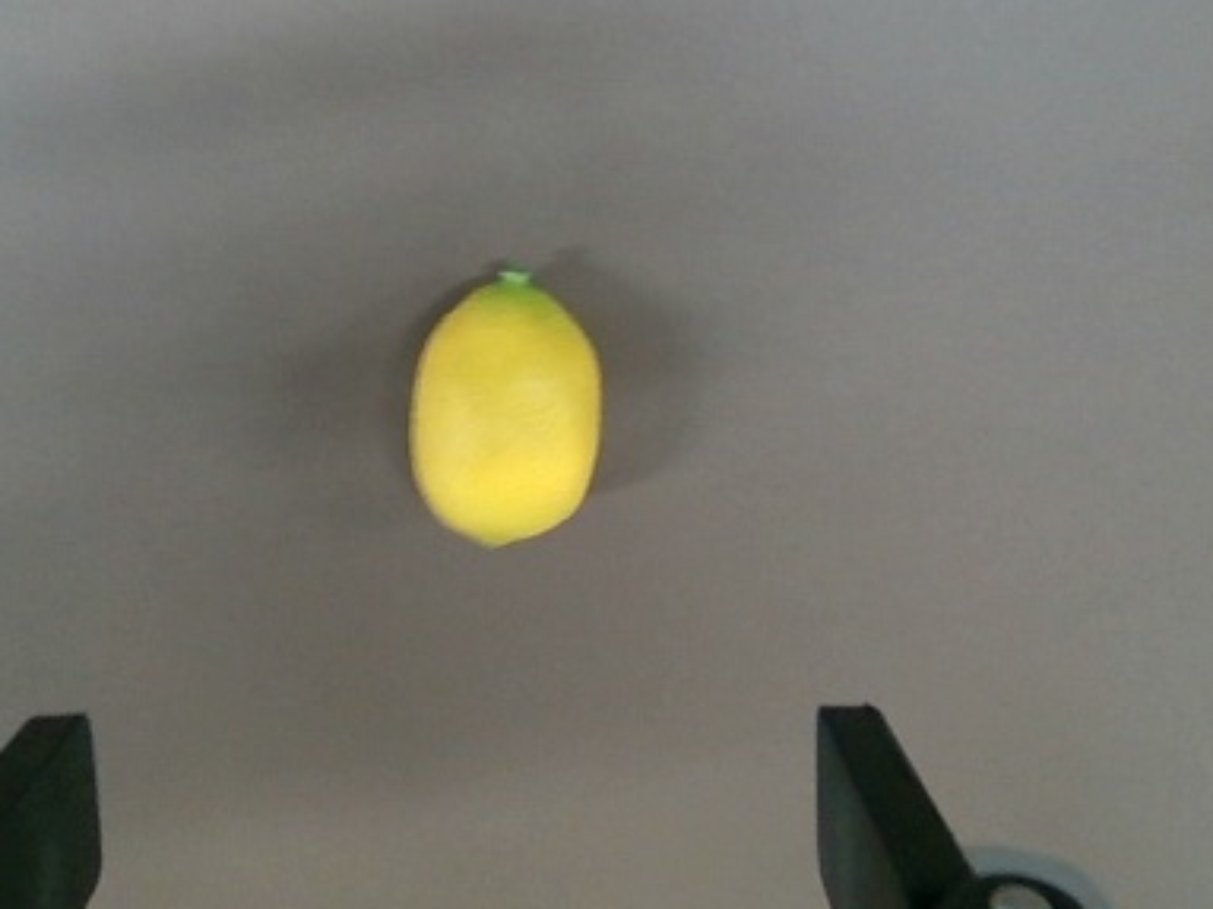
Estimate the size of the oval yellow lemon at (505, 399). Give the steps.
Real span ≈ 9.0 cm
Edges: (505, 273), (505, 543)
Apparent span = 543 − 273 = 270 px
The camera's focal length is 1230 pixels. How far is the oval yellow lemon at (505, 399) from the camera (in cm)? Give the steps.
Depth = focal length × real span ÷ apparent span = 1230 × 9.0 ÷ 270 = 41.0 cm
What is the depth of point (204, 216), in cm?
43.9
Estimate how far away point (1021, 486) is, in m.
0.447
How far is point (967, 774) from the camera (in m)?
0.482
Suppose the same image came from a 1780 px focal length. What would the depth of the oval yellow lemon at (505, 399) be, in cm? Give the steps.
Depth = focal length × real span ÷ apparent span = 1780 × 9.0 ÷ 270 = 59.3 cm
